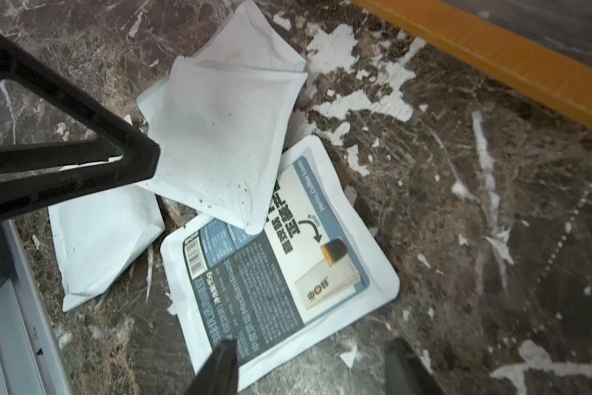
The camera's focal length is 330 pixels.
Camera view: the plain white pillow pouch seen at <220, 138> left or right of the gripper?
left
Say how far the tool tip is from the blue-and-dark block label seen at <278, 277>.
approx. 97 millimetres
What is the remaining forward travel for the fingers to reach the plain white pillow pouch seen at <220, 138>?
approx. 139 millimetres
